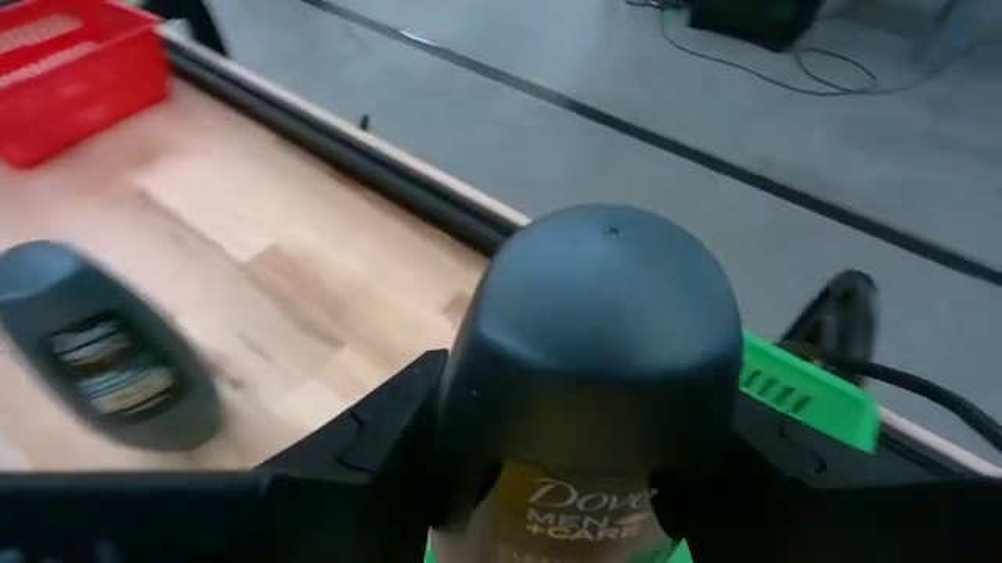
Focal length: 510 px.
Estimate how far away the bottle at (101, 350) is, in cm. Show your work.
True size ≈ 4.4 cm
Opposite edges: (59, 396), (145, 303)
Size in the image = sqrt((145 - 59)^2 + (396 - 303)^2) = 127 px
Depth = focal length * true size / size in the image = 510 * 4.4 / 127 = 17.7 cm
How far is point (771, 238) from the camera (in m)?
1.541
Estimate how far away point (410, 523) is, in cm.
7.3
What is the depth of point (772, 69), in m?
2.194
